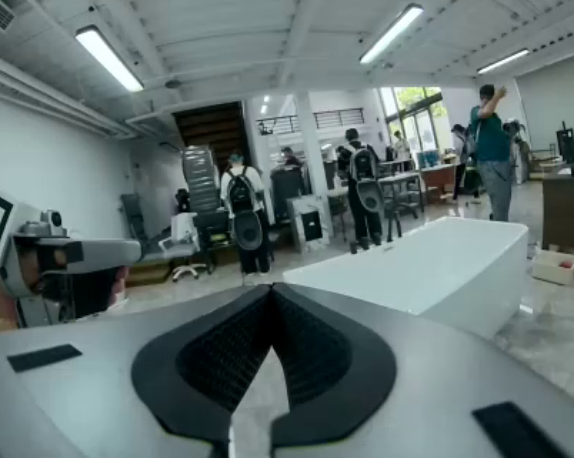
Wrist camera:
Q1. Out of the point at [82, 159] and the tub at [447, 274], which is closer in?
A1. Looks like the tub at [447, 274].

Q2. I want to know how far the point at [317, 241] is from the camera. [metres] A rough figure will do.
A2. 3.3 metres.

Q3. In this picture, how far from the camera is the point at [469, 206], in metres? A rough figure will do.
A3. 3.4 metres, roughly.

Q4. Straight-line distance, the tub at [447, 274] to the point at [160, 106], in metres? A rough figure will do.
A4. Around 4.5 metres, point to point.

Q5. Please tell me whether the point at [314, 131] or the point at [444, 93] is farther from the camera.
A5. The point at [444, 93] is the more distant one.

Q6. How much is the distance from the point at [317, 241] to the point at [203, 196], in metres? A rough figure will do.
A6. Just about 2.0 metres.

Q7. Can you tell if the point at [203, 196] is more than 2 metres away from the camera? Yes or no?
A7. yes

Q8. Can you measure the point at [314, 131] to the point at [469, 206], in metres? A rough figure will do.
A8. roughly 3.2 metres

